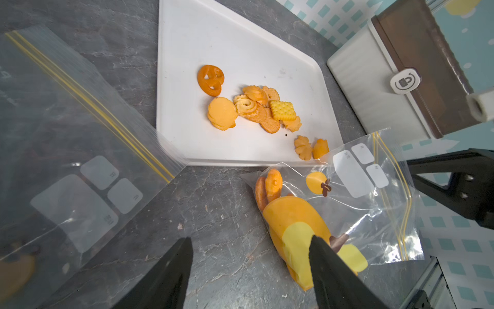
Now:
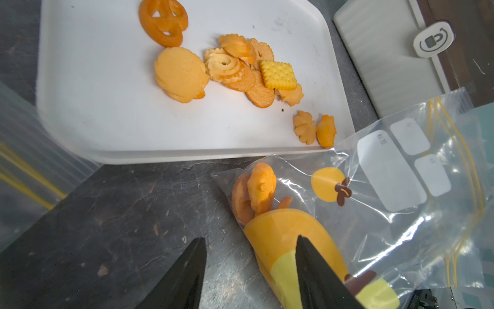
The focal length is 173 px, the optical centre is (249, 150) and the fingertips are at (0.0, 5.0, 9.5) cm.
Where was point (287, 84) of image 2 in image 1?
[289, 116]
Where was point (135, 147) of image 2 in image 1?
[196, 156]
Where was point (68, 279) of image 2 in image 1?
[164, 227]
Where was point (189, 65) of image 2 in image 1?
[227, 107]
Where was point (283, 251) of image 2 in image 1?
[290, 223]
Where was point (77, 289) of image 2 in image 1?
[168, 234]
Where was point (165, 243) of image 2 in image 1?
[211, 217]
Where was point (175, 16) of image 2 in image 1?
[217, 76]
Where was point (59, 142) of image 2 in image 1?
[165, 151]
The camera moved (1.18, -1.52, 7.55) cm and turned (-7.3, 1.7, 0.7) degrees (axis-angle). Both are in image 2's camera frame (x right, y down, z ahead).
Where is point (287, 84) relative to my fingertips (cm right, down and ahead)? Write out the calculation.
Match in image 1: (289, 116)
Lens distortion: small
Without the rotation = (289, 116) rotated by (7.3, -1.7, -0.7) degrees = (284, 92)
Parallax in y = 92 - 84 = 8 px, too small to triangulate
Depth by eye ≈ 20.5 cm
Right of the camera ≈ 4.5 cm
Down from the camera ≈ -7.3 cm
Offset = (right, down, depth) - fingertips = (4.5, -7.3, 20.5) - (0.0, 5.0, 9.5) = (4.5, -12.3, 11.0) cm
Between the fingers? no
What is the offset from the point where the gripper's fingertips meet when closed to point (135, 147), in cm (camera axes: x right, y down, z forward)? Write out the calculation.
Match in image 1: (196, 156)
Lens distortion: small
Without the rotation = (196, 156) rotated by (7.3, -1.7, -0.7) degrees = (190, 135)
Parallax in x = 190 - 135 = 55 px
Pixels from centre = 190 - 249 = -59 px
Depth = (focal length · move right - pixels from centre · move ahead) / parallax = (173 · 1.18 - (-59) · 7.55) / 55 = (204.14 - (-445.45)) / 55 = 649.59 / 55 = 11.8 cm
Right of the camera = (x - centre x) · depth / focal length = (135 - 249) · 11.8 / 173 = -7.8 cm
Down from the camera = (y - centre y) · depth / focal length = (147 - 150) · 11.8 / 173 = -0.2 cm
Offset = (right, down, depth) - fingertips = (-7.8, -0.2, 11.8) - (0.0, 5.0, 9.5) = (-7.8, -5.2, 2.3) cm
Between the fingers? no
